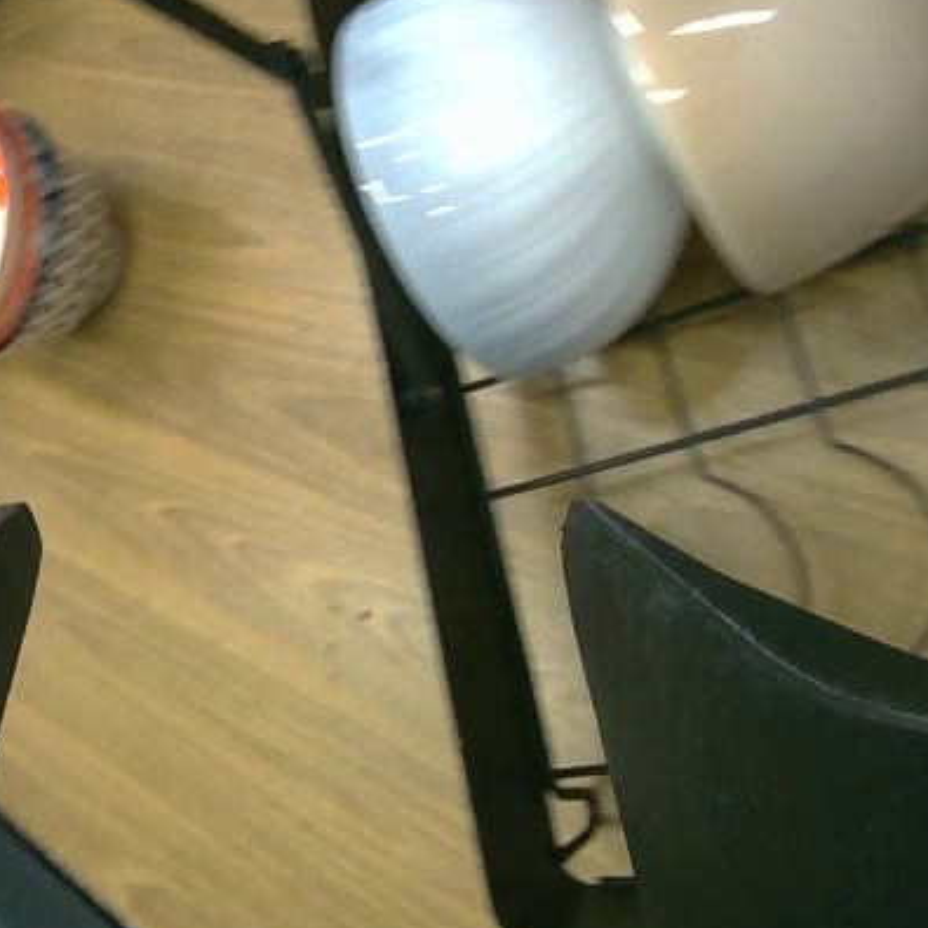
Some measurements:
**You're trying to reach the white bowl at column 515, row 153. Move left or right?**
right

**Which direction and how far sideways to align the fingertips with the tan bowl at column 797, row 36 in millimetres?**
98 mm to the right

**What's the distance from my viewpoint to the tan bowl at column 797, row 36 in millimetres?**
179 mm

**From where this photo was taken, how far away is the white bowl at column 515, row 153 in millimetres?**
211 mm

